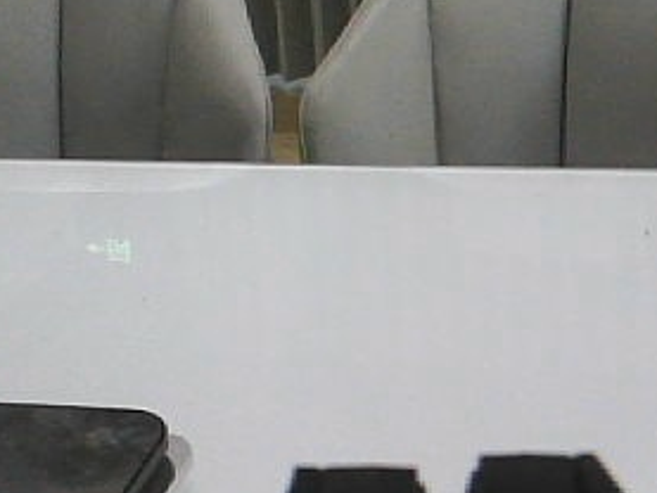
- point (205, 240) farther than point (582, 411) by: 24 cm
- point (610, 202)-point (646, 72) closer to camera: point (610, 202)
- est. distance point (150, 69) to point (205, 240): 47 cm
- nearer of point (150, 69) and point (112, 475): point (112, 475)
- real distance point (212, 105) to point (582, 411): 68 cm
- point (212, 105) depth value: 114 cm
